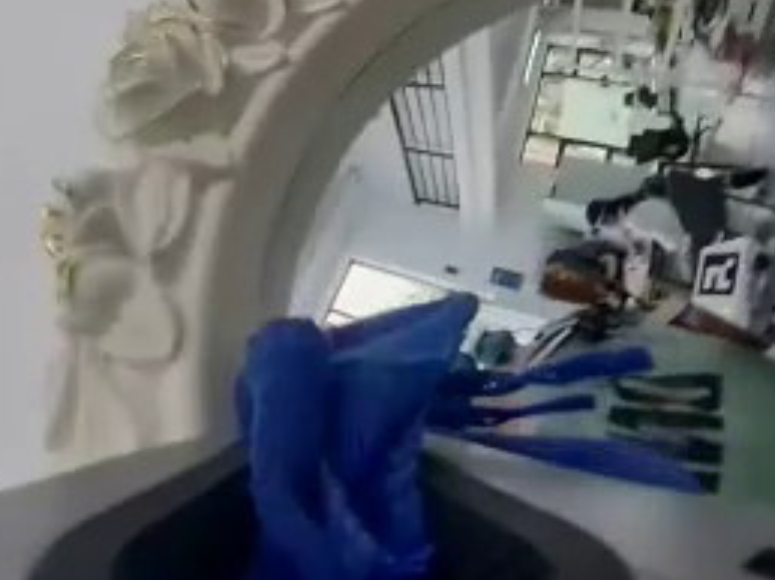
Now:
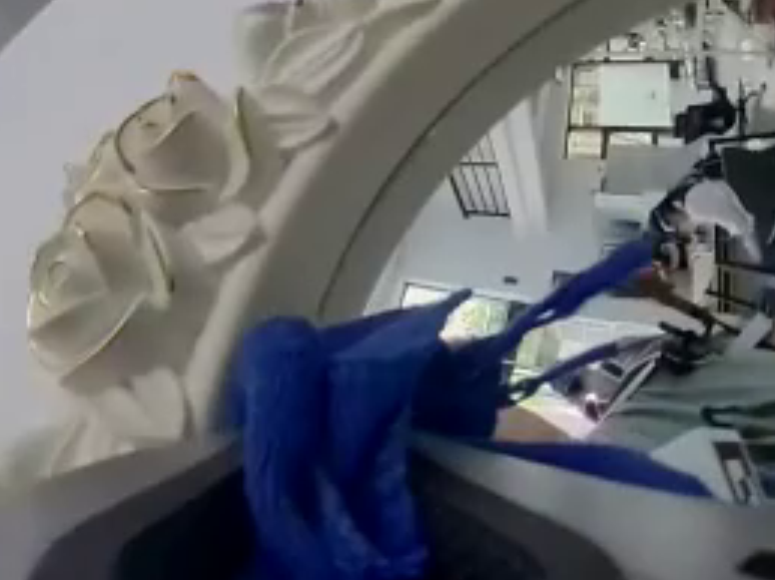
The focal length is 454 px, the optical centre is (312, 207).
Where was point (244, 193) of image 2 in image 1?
[279, 33]
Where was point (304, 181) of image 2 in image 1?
[321, 34]
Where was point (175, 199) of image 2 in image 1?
[229, 29]
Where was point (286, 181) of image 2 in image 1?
[309, 32]
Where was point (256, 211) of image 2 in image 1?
[286, 47]
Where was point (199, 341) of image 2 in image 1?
[239, 118]
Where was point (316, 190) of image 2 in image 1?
[328, 42]
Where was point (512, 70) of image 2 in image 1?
out of view
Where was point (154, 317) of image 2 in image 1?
[208, 97]
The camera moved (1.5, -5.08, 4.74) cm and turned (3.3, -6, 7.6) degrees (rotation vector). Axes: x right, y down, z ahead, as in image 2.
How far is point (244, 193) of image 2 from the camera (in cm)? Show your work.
In image 1: (279, 33)
Lens distortion: small
Without the rotation = (279, 33) rotated by (-3.3, 6, -7.6) degrees = (306, 66)
Parallax in y = 66 − 193 = -127 px
Pixels from centre = 66 − 207 = -141 px
Depth = (focal length × move down − pixels from centre × move ahead) ÷ parallax = (454 × (-5.08) − (-141) × 4.74) ÷ (-127) = (-2306.32 − (-668.34)) ÷ (-127) = -1637.98 ÷ (-127) = 12.9 cm
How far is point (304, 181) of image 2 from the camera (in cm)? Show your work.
In image 1: (321, 34)
Lens distortion: small
Without the rotation = (321, 34) rotated by (-3.3, 6, -7.6) degrees = (347, 60)
Parallax in y = 60 − 181 = -121 px
Pixels from centre = 60 − 207 = -147 px
Depth = (focal length × move down − pixels from centre × move ahead) ÷ parallax = (454 × (-5.08) − (-147) × 4.74) ÷ (-121) = (-2306.32 − (-696.78)) ÷ (-121) = -1609.54 ÷ (-121) = 13.3 cm
